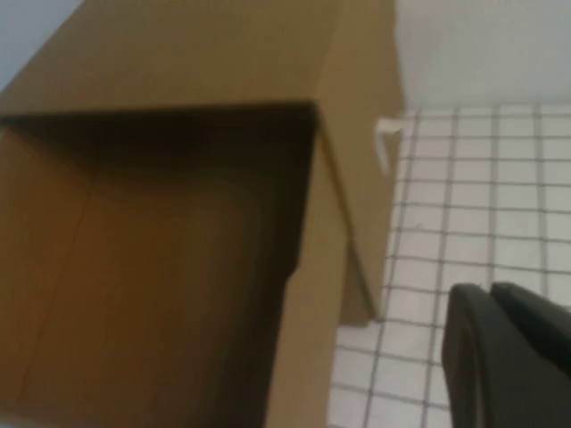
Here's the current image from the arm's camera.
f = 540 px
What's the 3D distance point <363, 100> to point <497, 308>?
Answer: approximately 40.3 centimetres
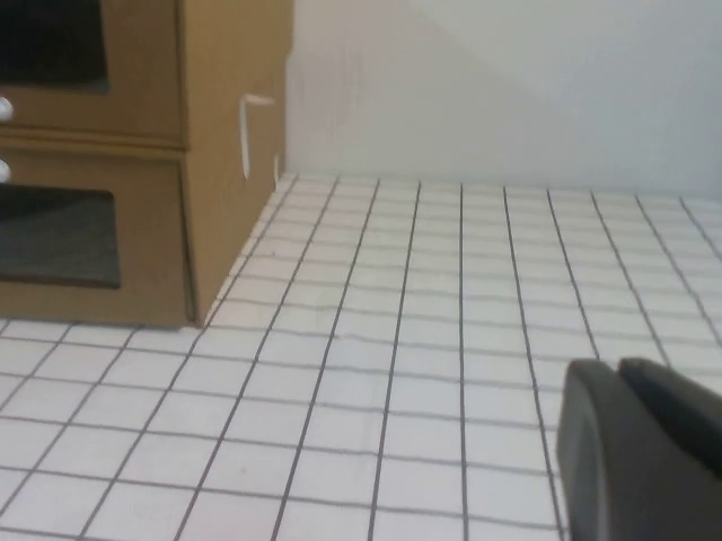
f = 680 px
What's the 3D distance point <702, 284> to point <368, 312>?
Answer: approximately 29.7 centimetres
